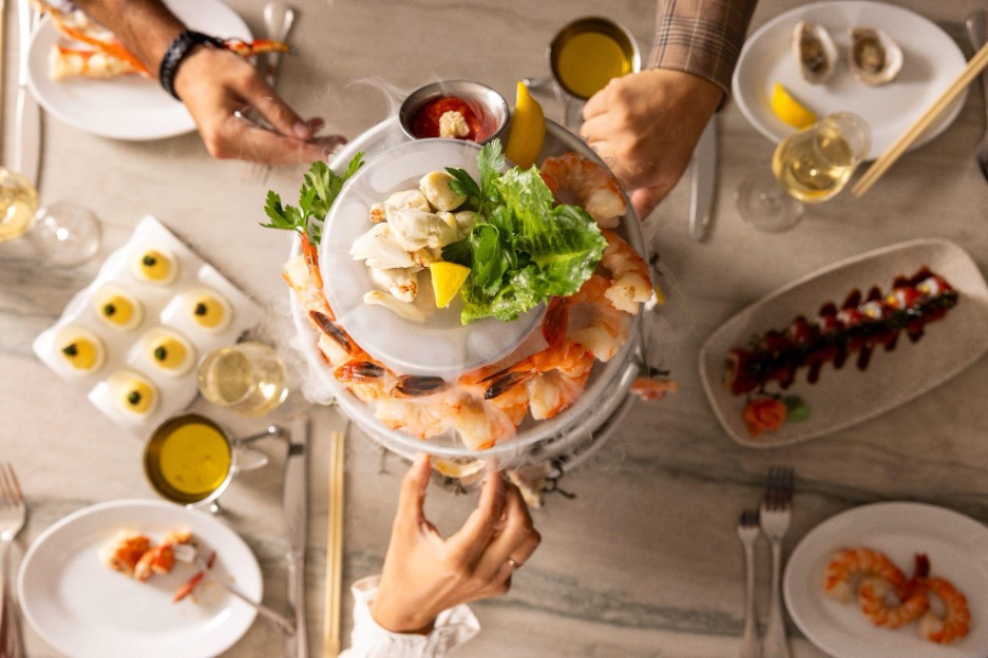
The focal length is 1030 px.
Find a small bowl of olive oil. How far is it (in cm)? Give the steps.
Pixel: (196, 459)
Edge pixels: (145, 468), (280, 432)
Apparent size = sqrt((280 - 145)**2 + (468 - 432)**2) = 140 px
Physical size ~ 14.6 cm
Depth = focal length * physical size / apparent size = 1030 * 14.6 / 140 = 107.4 cm
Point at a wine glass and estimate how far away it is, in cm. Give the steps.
Pixel: (804, 172)
Edge pixels: (745, 220), (865, 122)
Apparent size = sqrt((865 - 745)**2 + (220 - 122)**2) = 155 px
Physical size ~ 16.3 cm
Depth = focal length * physical size / apparent size = 1030 * 16.3 / 155 = 108.3 cm
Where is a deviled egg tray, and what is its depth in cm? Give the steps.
Pixel: (145, 329)
Edge pixels: (81, 390), (210, 266)
Apparent size = sqrt((210 - 81)**2 + (390 - 266)**2) = 179 px
Physical size ~ 18.9 cm
Depth = focal length * physical size / apparent size = 1030 * 18.9 / 179 = 108.8 cm
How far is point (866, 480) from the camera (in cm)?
109.5
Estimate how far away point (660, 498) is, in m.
1.103
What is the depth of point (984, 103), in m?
1.116
